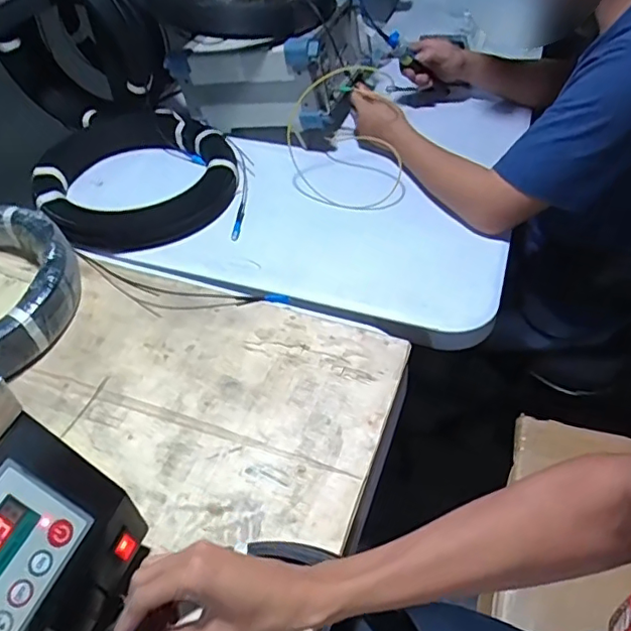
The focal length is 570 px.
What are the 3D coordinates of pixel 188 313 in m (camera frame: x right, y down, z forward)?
(-0.168, -0.002, 0.756)

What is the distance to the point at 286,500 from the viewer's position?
57.8cm

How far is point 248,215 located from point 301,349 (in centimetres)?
30.4

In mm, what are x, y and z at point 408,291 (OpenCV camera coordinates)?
(145, -37, 887)

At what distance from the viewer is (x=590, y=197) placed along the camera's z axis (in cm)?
82.2

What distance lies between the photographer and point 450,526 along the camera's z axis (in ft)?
1.453

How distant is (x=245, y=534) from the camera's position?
55.5cm

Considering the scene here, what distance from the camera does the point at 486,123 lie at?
3.794ft

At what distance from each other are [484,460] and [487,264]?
27.51 inches

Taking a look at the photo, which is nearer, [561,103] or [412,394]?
[561,103]

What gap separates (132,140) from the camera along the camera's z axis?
1059mm

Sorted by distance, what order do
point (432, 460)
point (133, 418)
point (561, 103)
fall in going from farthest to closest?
point (432, 460), point (561, 103), point (133, 418)

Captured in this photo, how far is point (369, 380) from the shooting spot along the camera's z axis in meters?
0.678

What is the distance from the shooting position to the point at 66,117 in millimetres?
1197

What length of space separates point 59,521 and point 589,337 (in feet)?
3.000

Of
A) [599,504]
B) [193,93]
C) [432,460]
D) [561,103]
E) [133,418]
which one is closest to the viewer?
[599,504]

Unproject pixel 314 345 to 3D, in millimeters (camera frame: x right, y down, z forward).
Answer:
(-1, 37, 712)

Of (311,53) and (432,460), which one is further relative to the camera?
(432,460)

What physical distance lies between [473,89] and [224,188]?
54.6 cm

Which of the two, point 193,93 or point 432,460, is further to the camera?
point 432,460

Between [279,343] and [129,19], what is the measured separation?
0.673m

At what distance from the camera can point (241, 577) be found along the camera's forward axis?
41.8cm

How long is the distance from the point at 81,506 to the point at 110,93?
40.97 inches
